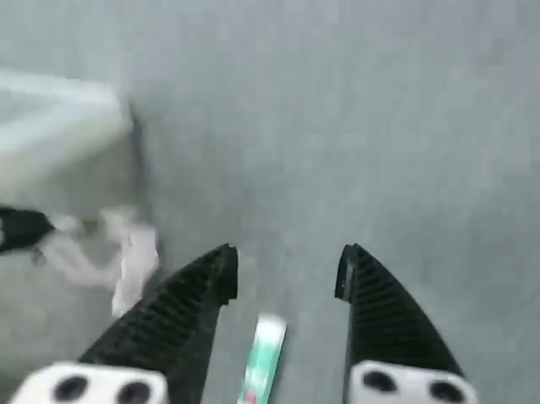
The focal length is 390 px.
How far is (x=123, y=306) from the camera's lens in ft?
0.841

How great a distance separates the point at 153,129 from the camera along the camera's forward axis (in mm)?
267

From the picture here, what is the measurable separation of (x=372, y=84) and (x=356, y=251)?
7.19 inches

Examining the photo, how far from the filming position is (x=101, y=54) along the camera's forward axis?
0.875 ft

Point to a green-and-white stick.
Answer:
(264,356)

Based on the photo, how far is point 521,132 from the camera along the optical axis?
10.93 inches

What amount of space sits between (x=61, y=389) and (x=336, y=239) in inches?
8.55

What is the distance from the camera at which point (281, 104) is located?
27.1cm

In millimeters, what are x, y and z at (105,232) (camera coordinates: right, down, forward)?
(-110, 20, 258)

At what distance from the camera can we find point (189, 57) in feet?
0.883

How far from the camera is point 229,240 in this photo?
0.269 metres

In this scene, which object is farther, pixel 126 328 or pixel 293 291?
pixel 293 291

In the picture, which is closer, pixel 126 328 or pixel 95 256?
pixel 126 328

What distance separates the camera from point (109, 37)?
0.267 m

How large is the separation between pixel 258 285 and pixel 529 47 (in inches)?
10.17

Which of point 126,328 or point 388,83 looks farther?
point 388,83

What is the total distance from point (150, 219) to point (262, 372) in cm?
13.1

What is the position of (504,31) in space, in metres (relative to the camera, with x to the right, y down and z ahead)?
(0.168, -0.122, 0.278)
